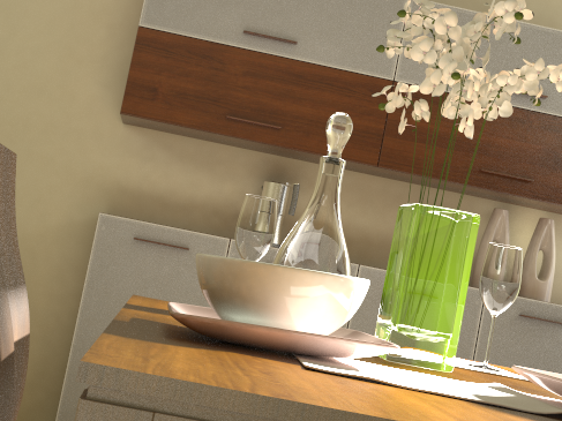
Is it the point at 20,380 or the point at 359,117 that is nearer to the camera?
the point at 20,380

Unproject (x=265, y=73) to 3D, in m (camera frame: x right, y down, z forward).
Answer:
(-0.07, -0.61, 4.51)

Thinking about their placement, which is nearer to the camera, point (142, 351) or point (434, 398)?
point (142, 351)

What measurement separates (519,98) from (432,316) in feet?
10.6

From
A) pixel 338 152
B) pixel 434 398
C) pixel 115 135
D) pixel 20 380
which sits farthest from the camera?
pixel 115 135

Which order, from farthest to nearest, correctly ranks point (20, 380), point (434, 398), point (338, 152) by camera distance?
point (338, 152) → point (20, 380) → point (434, 398)

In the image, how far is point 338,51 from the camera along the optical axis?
4551 millimetres

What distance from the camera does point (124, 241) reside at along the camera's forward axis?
14.4 feet

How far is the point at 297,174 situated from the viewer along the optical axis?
4.85 metres

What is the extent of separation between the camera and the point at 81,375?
0.79m

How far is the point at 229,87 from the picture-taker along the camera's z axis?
4.48m

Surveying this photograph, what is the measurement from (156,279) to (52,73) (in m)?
1.13

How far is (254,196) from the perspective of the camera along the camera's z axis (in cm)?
192

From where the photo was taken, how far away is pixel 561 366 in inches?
181

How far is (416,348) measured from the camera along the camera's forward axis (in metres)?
1.59

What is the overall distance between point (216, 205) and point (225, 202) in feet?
0.15

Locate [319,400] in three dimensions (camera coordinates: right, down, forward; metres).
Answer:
(0.03, 0.16, 0.84)

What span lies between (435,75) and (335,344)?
22.9 inches

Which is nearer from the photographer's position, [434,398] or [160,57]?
[434,398]

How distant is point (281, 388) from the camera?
883 mm

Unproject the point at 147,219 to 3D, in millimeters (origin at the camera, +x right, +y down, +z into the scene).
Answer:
(-625, 43, 4760)

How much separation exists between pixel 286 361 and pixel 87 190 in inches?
144

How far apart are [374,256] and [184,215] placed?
0.92 metres
